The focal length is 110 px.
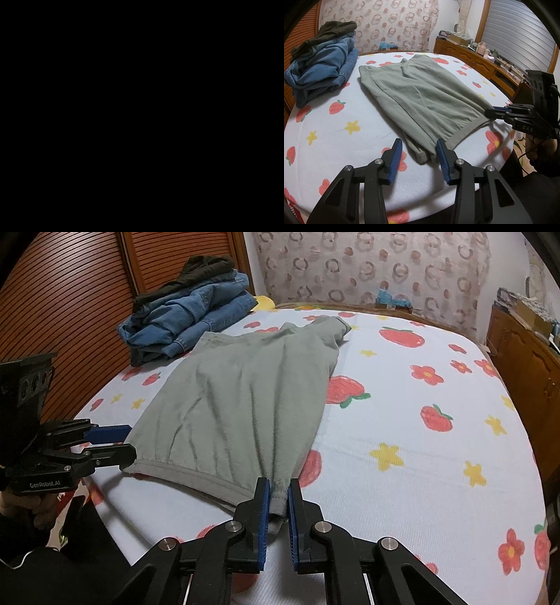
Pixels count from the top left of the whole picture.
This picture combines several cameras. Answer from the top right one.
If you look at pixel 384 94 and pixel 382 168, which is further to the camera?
pixel 384 94

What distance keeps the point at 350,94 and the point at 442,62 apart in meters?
0.360

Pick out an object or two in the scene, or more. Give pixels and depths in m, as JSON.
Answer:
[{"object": "bed", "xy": [335, 134], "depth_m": 0.113}]

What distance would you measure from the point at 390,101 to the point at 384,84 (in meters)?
0.052

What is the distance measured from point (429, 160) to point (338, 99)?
0.186 metres

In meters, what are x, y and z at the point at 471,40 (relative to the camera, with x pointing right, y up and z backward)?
(0.950, 1.378, -1.416)

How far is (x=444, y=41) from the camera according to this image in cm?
162.5

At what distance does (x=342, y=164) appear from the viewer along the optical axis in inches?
3.55

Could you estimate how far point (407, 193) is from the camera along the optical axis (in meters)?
0.088

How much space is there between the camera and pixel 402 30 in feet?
4.860

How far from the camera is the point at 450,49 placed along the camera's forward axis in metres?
1.572

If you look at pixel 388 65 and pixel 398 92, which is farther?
pixel 388 65

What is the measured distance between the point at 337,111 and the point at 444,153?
6.70 inches

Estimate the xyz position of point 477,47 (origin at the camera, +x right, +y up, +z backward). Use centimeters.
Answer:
(97.5, 116.6, -133.8)

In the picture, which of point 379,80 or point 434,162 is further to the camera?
point 379,80

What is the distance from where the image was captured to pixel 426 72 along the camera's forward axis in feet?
0.758

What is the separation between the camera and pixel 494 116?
0.171 meters

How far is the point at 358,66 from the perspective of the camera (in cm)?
25.4
